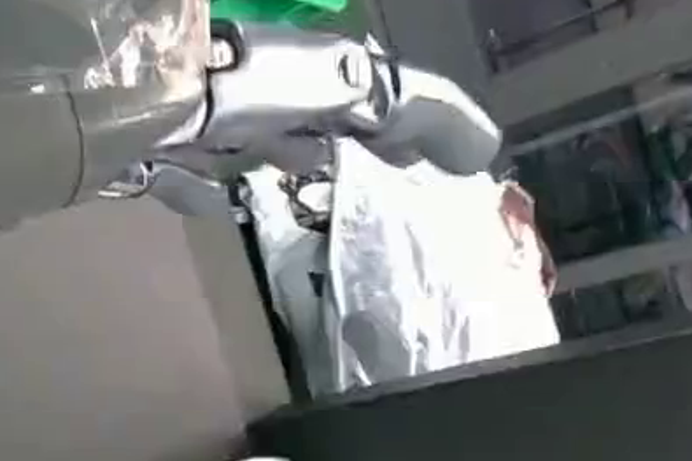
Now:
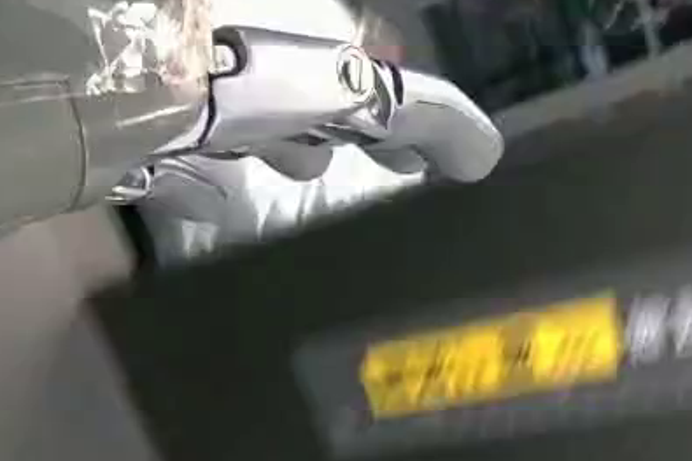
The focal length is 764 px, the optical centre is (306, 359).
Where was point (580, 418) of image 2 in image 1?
out of view
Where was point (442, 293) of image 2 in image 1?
out of view
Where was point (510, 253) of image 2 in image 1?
out of view
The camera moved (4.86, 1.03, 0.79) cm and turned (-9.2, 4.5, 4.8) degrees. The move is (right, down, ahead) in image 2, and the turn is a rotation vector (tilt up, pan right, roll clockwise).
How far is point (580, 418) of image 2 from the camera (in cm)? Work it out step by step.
Same point in image 1: out of view, so can't triangulate
Estimated depth ≈ 29.3 cm
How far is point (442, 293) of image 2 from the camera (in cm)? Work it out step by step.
Same point in image 1: out of view, so can't triangulate
Estimated depth ≈ 29.5 cm
